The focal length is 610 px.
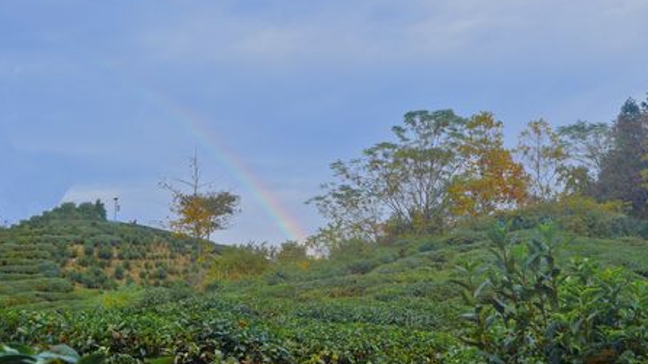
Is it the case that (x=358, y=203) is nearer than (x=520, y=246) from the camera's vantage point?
No

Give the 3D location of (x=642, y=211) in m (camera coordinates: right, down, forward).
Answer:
(12.72, 1.19, 24.81)

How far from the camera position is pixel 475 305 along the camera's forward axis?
2.03m

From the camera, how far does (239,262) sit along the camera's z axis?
16.2 metres

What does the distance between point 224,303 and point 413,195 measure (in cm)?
1610

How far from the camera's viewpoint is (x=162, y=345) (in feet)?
8.66

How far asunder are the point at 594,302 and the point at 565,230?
51.5ft

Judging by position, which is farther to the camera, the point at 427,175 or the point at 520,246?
the point at 427,175

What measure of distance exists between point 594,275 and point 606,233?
1741 cm

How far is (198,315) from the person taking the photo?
130 inches

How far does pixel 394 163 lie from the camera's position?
21284 mm

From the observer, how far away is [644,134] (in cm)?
2734

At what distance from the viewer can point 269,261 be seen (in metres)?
18.3

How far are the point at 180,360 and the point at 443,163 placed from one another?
1930 cm

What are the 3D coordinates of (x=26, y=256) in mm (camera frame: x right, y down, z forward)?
(-10252, 2583, 20897)

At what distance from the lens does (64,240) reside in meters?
24.9

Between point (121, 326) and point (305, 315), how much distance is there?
10.4 ft

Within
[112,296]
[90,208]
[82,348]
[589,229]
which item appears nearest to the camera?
[82,348]

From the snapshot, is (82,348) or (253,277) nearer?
(82,348)

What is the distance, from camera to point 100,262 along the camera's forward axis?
73.6ft

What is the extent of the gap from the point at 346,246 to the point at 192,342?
17199 mm

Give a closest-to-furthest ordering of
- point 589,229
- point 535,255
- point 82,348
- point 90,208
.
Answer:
point 535,255, point 82,348, point 589,229, point 90,208

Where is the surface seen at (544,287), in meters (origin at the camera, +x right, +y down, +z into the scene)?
(0.72, 0.35, 2.04)
